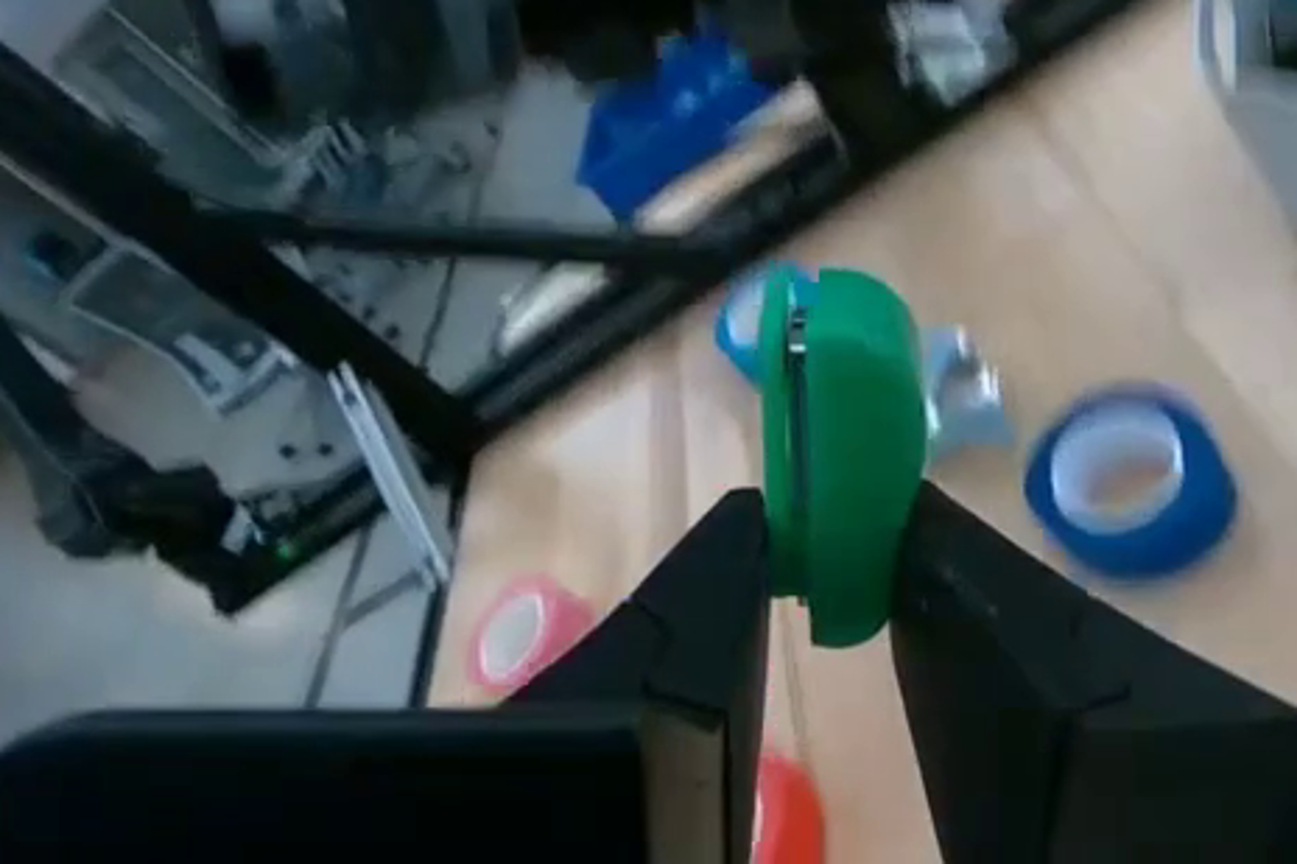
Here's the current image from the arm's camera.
Side to side, the width of the green stapler near (837, 443) is about 1.6 cm.
Tip to tip, the green stapler near (837, 443) measures about 4.2 cm.
